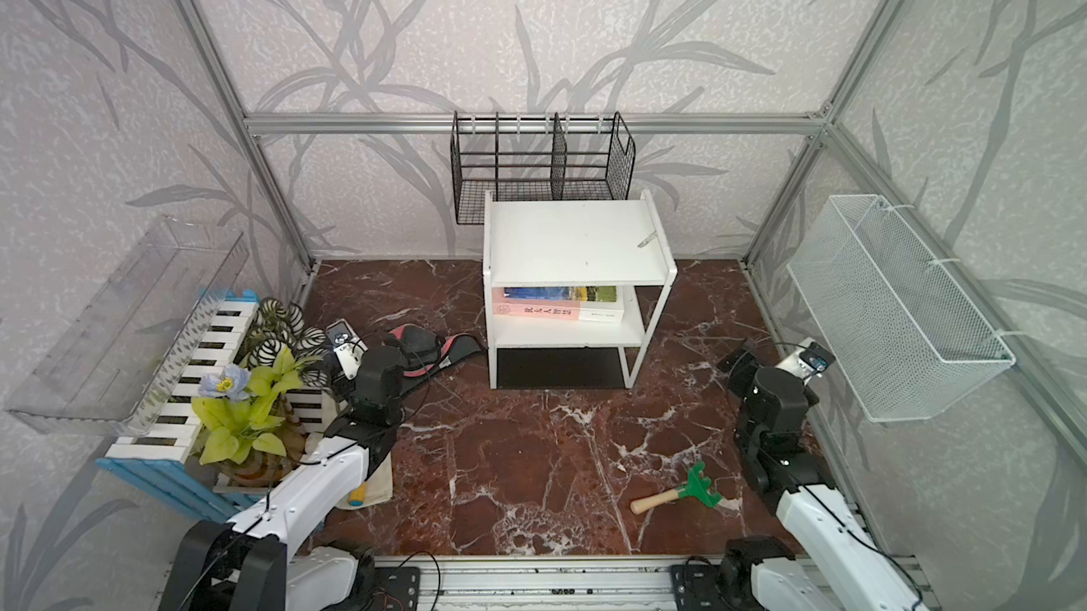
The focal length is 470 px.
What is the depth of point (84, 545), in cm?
63.1
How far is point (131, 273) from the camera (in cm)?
70.5
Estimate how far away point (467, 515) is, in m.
0.832
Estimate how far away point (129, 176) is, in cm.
70.2
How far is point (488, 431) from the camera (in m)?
0.936
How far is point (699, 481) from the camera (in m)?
0.865
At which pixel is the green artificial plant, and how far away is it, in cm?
(234, 405), 72.5 cm
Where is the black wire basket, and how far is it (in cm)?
(504, 154), 104.4 cm
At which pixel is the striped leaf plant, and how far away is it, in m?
(276, 328), 0.782 m
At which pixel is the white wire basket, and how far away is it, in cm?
(888, 341), 80.4 cm
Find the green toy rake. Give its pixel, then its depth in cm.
(698, 487), 86.1 cm
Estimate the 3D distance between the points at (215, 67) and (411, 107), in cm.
35.6
